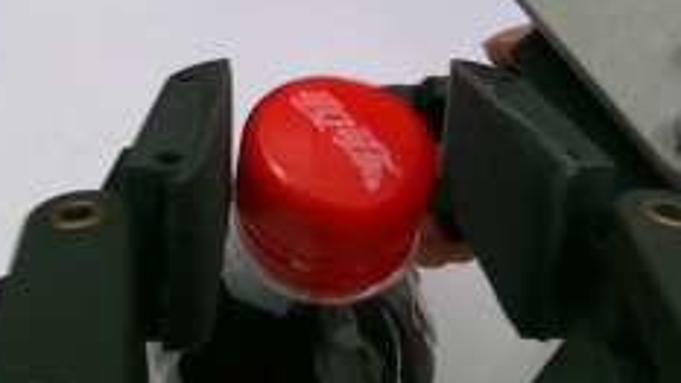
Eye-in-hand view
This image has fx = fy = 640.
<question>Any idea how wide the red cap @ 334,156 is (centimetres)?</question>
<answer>Somewhere near 2.7 cm.</answer>
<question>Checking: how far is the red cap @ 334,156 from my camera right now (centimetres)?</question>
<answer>It's about 9.3 cm away.</answer>
